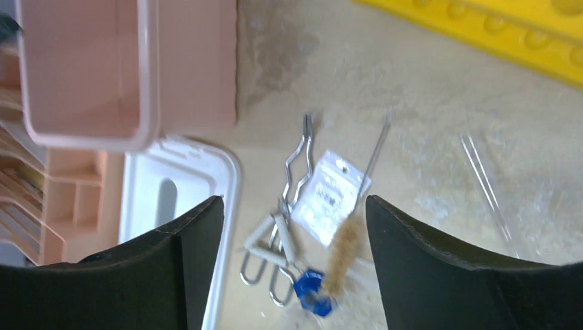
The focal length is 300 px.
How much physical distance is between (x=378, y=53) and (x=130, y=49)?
34.7cm

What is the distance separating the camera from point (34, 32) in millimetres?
327

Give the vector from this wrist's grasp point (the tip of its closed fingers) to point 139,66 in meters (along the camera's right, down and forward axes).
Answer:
(-0.123, -0.098, 0.086)

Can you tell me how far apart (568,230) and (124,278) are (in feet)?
1.016

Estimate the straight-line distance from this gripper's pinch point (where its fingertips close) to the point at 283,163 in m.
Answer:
0.204

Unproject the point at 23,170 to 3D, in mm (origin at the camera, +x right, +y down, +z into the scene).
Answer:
(-543, 2, 586)

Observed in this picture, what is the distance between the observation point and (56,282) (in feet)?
0.155

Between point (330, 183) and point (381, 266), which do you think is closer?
point (381, 266)

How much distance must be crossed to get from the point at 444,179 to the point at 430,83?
0.090m

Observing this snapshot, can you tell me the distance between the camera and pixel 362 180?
30.8 centimetres

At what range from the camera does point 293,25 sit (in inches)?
12.97

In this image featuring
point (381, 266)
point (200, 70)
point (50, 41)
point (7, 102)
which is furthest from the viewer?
point (7, 102)

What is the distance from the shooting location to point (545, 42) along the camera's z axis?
0.725 ft

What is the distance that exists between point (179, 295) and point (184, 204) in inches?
13.50

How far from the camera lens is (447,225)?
27.8 centimetres

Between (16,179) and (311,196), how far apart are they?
63.6 centimetres

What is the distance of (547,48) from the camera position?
0.221 meters

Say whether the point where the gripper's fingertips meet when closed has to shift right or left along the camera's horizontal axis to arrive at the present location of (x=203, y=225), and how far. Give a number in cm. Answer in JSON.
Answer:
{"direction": "left", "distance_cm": 3.5}

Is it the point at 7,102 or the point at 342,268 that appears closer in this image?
the point at 342,268

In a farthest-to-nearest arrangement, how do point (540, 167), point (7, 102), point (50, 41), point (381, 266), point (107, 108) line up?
point (7, 102), point (107, 108), point (50, 41), point (540, 167), point (381, 266)

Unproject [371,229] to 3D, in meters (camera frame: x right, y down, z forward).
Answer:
(0.035, 0.028, 0.138)

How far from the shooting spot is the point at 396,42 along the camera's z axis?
28.3 cm

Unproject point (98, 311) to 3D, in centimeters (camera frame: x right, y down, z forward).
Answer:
(-3.9, 2.8, 5.8)

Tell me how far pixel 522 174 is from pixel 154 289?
0.284 m

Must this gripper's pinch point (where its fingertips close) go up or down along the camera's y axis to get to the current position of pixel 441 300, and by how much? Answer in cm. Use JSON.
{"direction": "down", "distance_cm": 1.7}

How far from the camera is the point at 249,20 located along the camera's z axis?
0.355 m

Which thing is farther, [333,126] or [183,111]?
[333,126]
